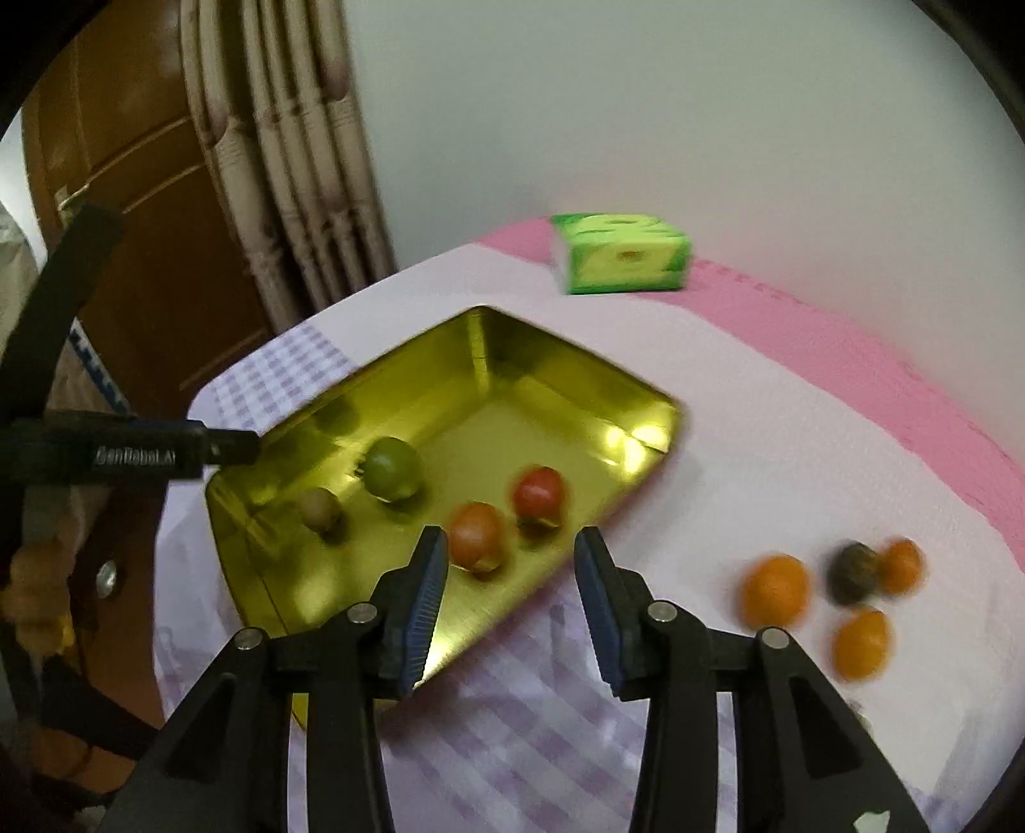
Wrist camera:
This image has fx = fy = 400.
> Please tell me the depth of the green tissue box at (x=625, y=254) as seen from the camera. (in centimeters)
about 34.0 cm
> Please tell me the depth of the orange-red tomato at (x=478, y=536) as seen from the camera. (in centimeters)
about 17.4 cm
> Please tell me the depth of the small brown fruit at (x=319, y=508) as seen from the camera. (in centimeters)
about 20.0 cm
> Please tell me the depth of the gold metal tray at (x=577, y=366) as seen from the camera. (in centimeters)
about 24.0 cm
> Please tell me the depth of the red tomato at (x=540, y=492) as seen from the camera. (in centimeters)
about 19.2 cm
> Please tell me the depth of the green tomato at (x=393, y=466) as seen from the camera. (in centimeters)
about 20.8 cm
